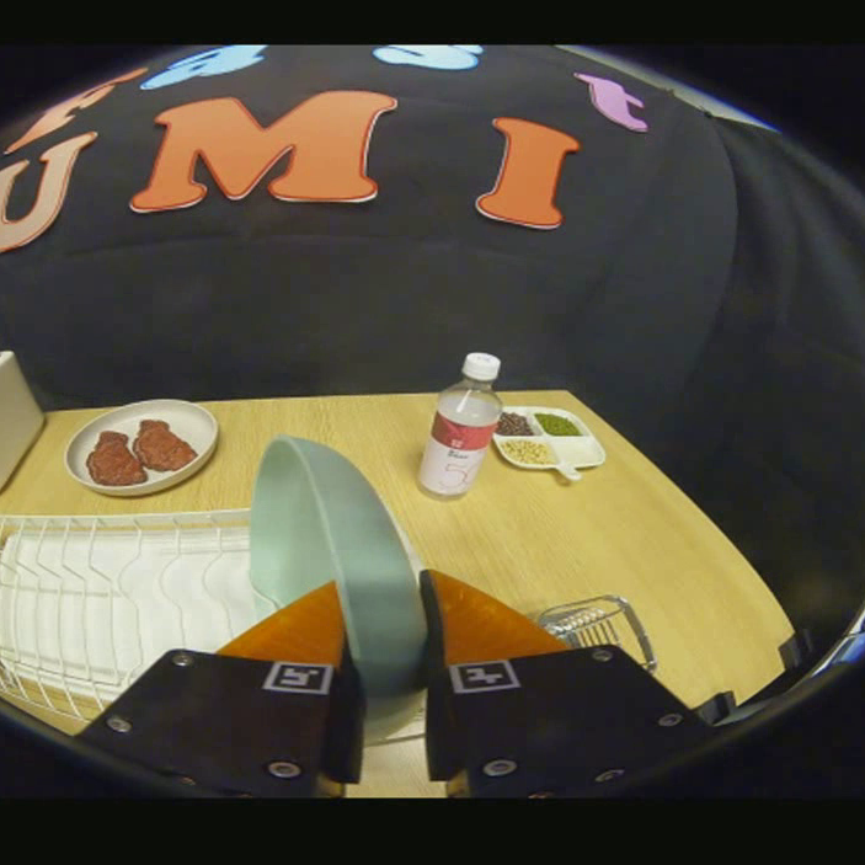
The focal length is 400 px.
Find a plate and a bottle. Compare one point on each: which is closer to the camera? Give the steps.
Plate: at (186, 417), depth: about 51.4 cm
Bottle: at (470, 405), depth: about 35.1 cm
Compare the depths: 35.1 < 51.4
Answer: bottle
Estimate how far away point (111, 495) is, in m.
0.377
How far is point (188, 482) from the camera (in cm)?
42.2
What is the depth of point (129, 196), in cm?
37.6
